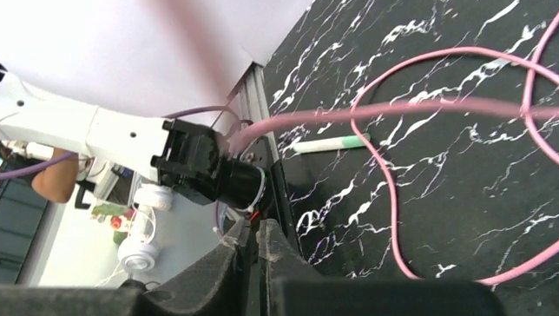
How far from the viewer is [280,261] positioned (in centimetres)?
9.5

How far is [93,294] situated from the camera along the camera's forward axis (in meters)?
0.032

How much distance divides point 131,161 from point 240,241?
35.0 centimetres

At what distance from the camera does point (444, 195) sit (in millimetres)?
289

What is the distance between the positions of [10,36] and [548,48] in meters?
0.740

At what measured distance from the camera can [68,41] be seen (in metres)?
0.647

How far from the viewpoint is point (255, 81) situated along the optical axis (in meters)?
0.714

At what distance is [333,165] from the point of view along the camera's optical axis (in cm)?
41.5

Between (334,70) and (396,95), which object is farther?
(334,70)

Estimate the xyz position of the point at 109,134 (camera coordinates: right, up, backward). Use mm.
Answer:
(-190, 26, -419)

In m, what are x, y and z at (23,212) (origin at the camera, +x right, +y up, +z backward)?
(-1.573, -0.332, -2.244)

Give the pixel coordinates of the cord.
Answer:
(443, 108)

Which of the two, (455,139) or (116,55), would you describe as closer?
(455,139)

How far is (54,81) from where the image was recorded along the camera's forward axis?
688 millimetres

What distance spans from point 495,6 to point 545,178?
0.167 metres

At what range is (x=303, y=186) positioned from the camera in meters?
0.447

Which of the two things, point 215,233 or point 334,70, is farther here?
point 215,233

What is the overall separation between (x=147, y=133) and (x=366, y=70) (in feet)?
0.852
